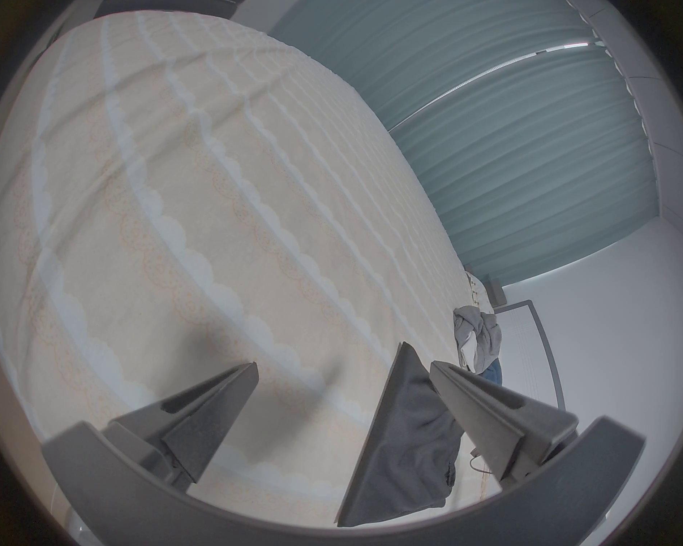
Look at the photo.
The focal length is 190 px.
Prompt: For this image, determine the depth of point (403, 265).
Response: 0.334 meters

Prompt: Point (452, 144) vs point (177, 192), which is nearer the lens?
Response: point (177, 192)

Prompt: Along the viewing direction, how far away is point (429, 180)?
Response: 1.286 meters

